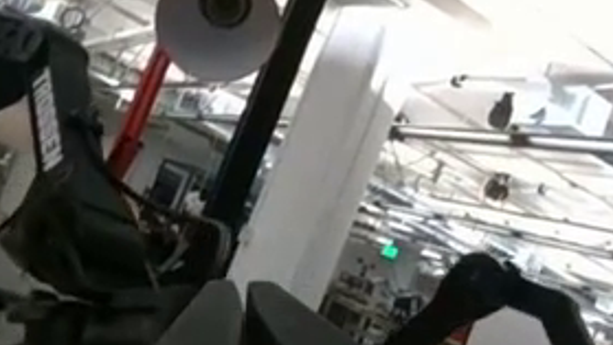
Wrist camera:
### What distance separates point (x=409, y=139) from the camera? No need to be exact.
The camera is separated from point (x=409, y=139) by 6.0 metres.

### Compute the norm of the vector from point (x=433, y=214) to point (x=480, y=163). No need to be exact.
As the crow flies, point (x=433, y=214) to point (x=480, y=163) is 0.5 metres.

### Can you estimate how far point (x=574, y=225) is from point (x=407, y=225)? No need to be exact.
The Euclidean distance from point (x=407, y=225) to point (x=574, y=225) measures 1.2 metres.

### Estimate the camera's range to point (x=407, y=225). No need to be exact.
Point (x=407, y=225) is at a depth of 6.0 metres.

